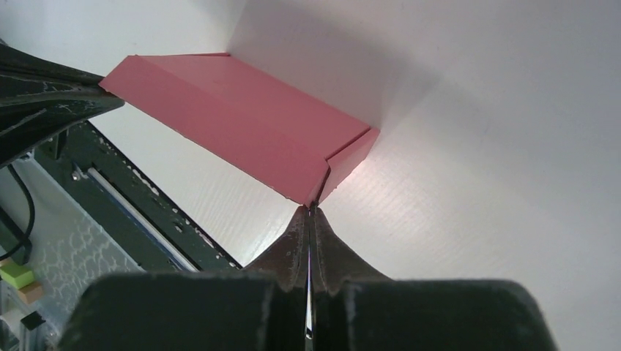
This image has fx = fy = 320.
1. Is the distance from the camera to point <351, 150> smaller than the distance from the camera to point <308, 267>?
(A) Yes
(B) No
(B) No
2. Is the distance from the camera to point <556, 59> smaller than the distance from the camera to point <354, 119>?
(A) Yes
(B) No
(A) Yes
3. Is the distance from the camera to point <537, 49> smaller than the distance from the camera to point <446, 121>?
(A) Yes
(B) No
(A) Yes
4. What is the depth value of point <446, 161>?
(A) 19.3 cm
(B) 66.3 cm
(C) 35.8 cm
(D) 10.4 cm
(A) 19.3 cm
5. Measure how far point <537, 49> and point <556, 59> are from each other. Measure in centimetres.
1.0 cm
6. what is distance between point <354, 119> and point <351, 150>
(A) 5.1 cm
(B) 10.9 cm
(A) 5.1 cm
